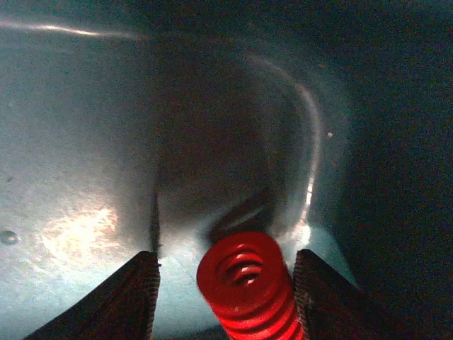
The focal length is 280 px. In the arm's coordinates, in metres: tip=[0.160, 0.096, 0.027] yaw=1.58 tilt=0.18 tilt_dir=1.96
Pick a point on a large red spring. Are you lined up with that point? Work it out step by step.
Large red spring: pixel (243, 275)
Spot straight below the gripper: (226, 263)
Offset right in the image ≈ 0.006 m
Offset up in the image ≈ -0.008 m
Image right, in the arm's axes = (cos(yaw), sin(yaw)) = (cos(1.58), sin(1.58)) = (-0.009, 1.000)
Image up, in the arm's axes = (-sin(yaw), cos(yaw)) = (-1.000, -0.009)
Move = offset right × image right + offset up × image up = 0.006 × (-0.009, 1.000) + (-0.008) × (-1.000, -0.009) = (0.008, 0.006) m
Goal = tip + move = (0.160, 0.096) + (0.008, 0.006) = (0.168, 0.102) m
Distance to move = √(0.008² + 0.006²) = 0.010 m
Lined up (within 0.02 m)? 0.010 < 0.02, so yes
